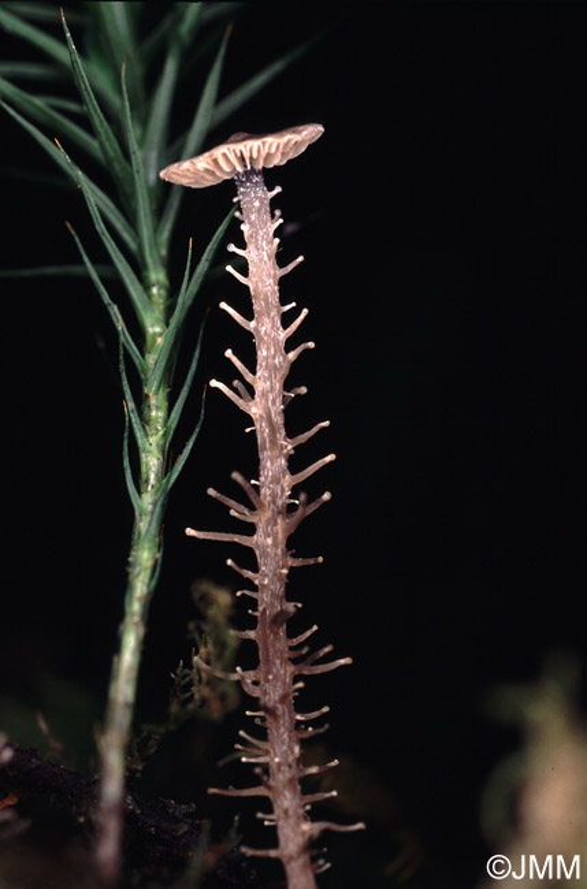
[INFO] the mushroom cap located at (242,156) z distance from camera: 0.06 m
